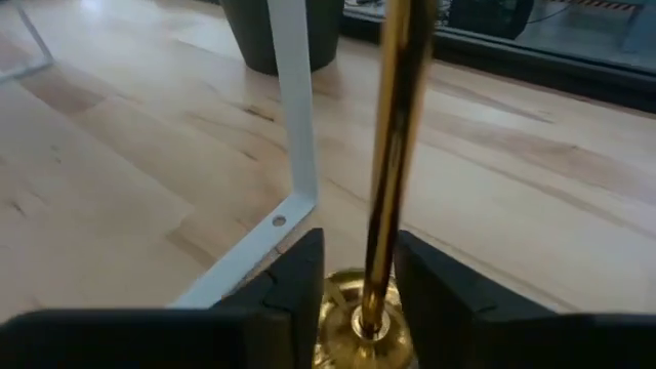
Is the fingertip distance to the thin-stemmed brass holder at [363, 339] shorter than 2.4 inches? yes
